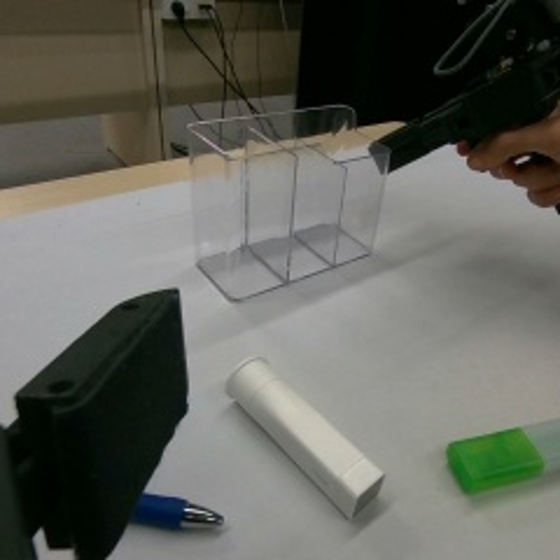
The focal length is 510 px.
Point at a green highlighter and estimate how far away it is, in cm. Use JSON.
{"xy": [505, 458], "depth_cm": 23.7}
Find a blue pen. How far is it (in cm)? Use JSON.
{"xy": [164, 512], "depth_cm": 20.4}
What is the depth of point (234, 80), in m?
1.742
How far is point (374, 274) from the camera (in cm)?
38.1
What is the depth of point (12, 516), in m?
0.050
